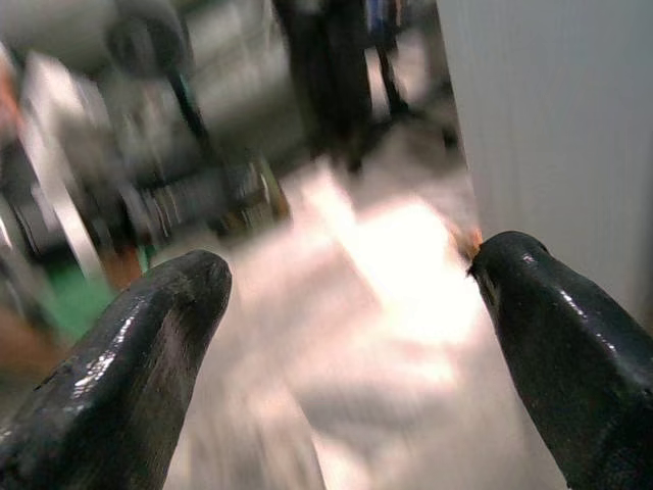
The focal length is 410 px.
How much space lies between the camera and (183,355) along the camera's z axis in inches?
3.05

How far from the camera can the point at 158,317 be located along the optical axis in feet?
0.23

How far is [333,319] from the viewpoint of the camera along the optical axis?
1.04m

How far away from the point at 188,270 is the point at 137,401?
0.03 metres

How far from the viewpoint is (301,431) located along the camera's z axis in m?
0.87

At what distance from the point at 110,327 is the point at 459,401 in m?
0.86

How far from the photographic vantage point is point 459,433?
30.69 inches

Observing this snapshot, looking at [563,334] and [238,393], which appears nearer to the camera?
[563,334]

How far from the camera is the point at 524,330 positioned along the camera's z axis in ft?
0.27

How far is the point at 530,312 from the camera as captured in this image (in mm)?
79

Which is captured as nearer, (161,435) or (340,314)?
(161,435)

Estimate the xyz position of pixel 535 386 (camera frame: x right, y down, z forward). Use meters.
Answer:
(0.040, 0.028, 0.078)

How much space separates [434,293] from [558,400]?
3.055 ft

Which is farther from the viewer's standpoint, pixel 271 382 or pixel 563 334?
pixel 271 382

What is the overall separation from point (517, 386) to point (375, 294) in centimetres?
96.3

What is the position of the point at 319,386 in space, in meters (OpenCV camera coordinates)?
(-0.015, 0.329, 0.918)

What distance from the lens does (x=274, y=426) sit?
892 mm

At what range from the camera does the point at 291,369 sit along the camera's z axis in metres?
0.98

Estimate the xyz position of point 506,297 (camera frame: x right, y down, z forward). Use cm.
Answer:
(3.9, 1.2, 8.8)
